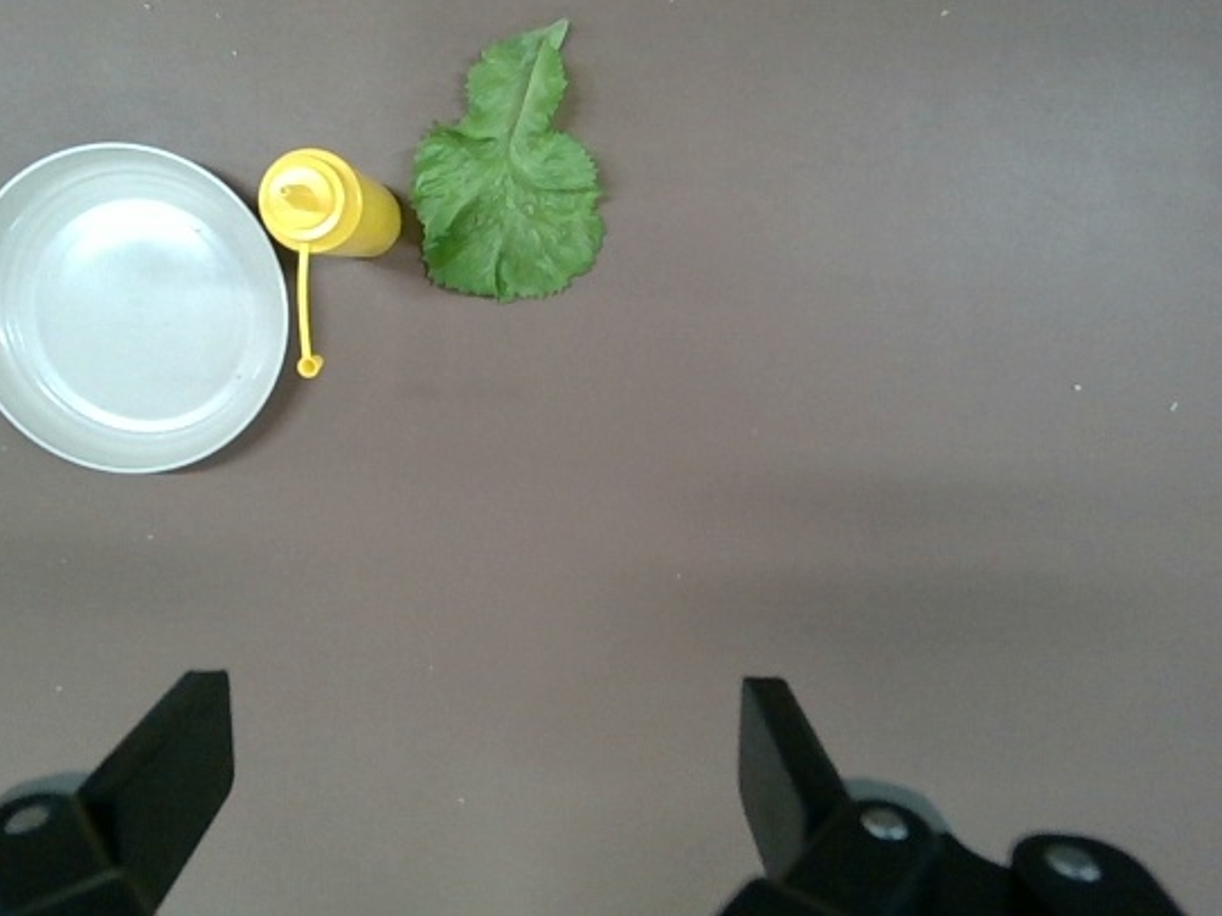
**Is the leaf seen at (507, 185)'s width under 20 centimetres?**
yes

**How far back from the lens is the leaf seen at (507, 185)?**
approx. 526 millimetres

